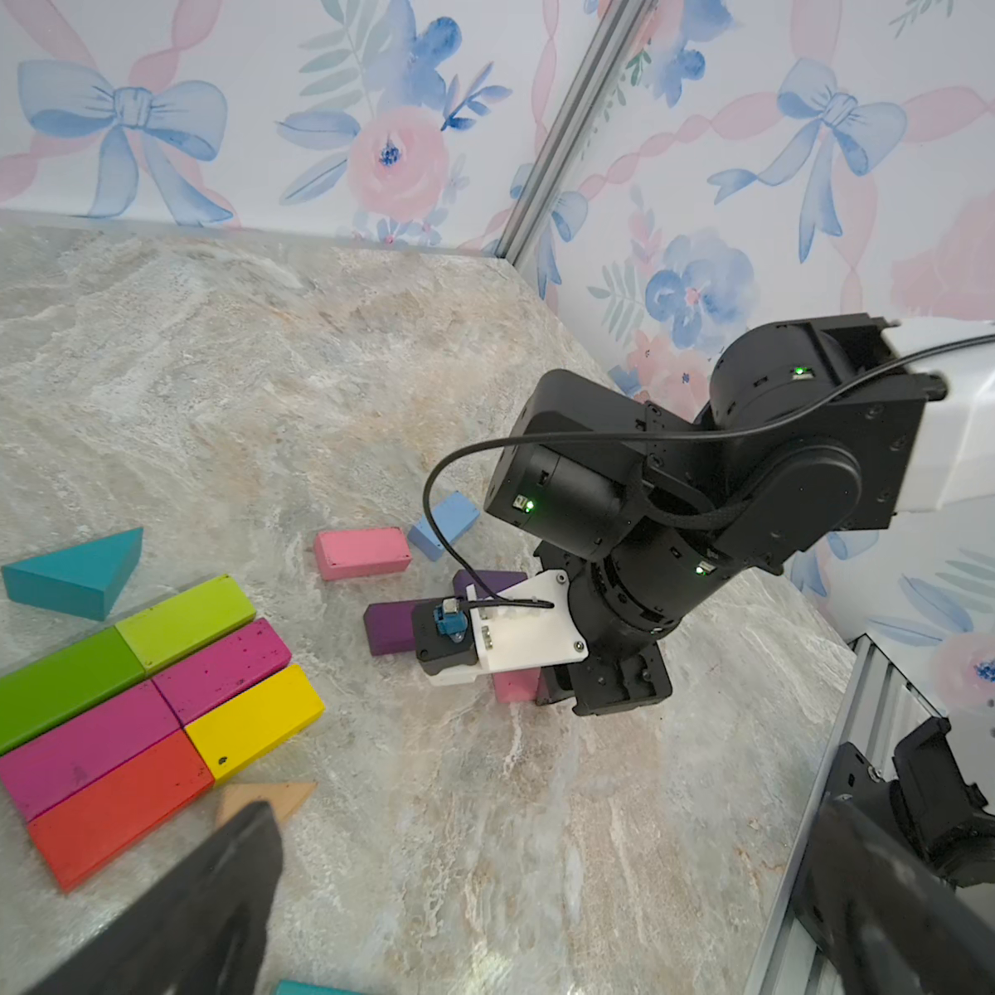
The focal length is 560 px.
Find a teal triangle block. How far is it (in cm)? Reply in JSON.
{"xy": [74, 574], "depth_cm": 27.2}
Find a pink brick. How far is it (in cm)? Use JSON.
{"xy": [364, 553], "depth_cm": 38.2}
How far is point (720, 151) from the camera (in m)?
0.675
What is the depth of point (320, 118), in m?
0.549
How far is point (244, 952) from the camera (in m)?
0.083
